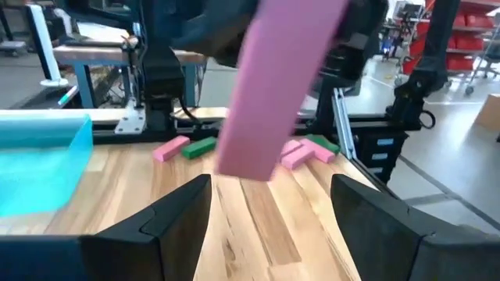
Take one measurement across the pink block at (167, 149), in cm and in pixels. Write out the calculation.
Physical span ~ 7.3 cm
Edges: (155, 157), (188, 138)
Apparent span = sqrt((188 - 155)**2 + (157 - 138)**2) = 38 px
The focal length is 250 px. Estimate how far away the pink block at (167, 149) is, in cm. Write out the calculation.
Depth = focal length * physical span / apparent span = 250 * 7.3 / 38 = 48.0 cm
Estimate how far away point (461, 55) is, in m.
3.911
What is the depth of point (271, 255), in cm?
29.5
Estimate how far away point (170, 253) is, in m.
0.064
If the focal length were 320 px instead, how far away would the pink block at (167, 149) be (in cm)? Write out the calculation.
Depth = focal length * physical span / apparent span = 320 * 7.3 / 38 = 61.5 cm
